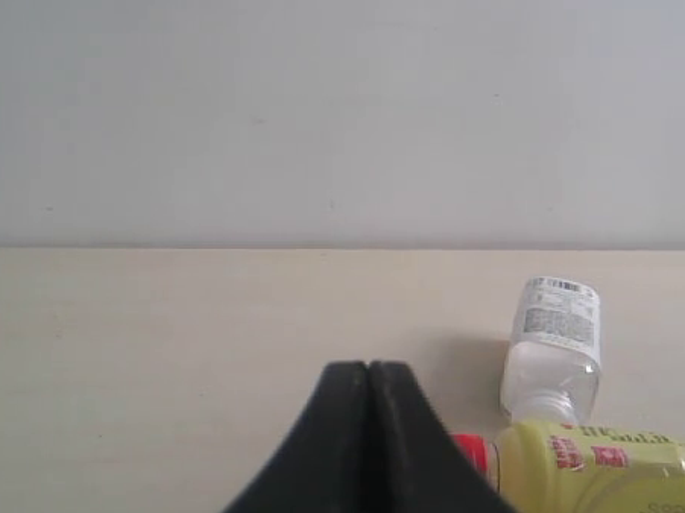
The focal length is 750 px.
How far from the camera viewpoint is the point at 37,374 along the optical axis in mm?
504

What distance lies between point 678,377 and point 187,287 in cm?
40.5

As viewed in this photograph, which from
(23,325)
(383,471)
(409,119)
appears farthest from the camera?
(409,119)

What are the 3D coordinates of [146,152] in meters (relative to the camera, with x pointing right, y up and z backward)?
(-0.174, 0.093, -0.669)

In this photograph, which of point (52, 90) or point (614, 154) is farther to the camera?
point (614, 154)

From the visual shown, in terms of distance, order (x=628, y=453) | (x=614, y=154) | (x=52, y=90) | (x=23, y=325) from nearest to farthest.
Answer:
(x=628, y=453) < (x=23, y=325) < (x=52, y=90) < (x=614, y=154)

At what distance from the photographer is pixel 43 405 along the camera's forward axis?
1.554ft

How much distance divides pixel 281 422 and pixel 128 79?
33.0 cm

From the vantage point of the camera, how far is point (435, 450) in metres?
0.089

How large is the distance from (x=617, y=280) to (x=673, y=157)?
6.42 inches

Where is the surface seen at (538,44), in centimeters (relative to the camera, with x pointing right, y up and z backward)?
(18.9, 20.4, -70.7)

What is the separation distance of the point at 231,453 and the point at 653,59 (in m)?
0.574

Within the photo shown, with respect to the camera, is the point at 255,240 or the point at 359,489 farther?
the point at 255,240

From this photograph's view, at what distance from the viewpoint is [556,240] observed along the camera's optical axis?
2.705 ft

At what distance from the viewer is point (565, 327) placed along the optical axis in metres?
0.515

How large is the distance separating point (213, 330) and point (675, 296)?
457mm

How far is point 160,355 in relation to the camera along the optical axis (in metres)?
0.538

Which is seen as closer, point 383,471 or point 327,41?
point 383,471

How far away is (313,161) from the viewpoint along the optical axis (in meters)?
0.711

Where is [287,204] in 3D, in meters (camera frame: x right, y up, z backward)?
(-0.053, 0.051, -0.726)

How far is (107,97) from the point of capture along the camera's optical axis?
639mm

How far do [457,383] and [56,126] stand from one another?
395 millimetres

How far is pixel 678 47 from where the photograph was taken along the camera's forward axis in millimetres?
743
